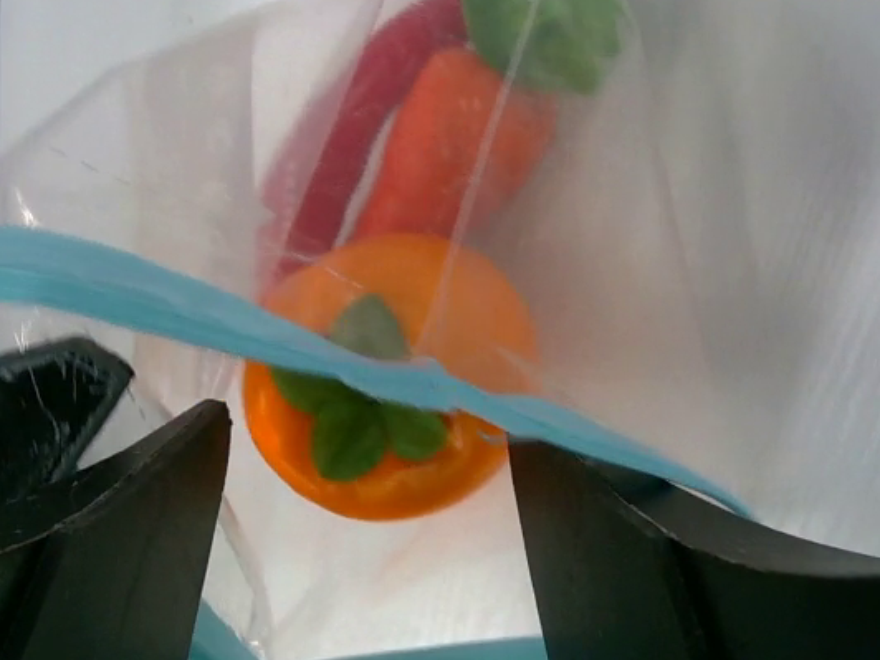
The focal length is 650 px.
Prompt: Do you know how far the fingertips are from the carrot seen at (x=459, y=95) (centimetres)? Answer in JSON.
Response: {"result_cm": 10.1}

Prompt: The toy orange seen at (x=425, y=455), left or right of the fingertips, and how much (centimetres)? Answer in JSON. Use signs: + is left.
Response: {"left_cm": -1.3}

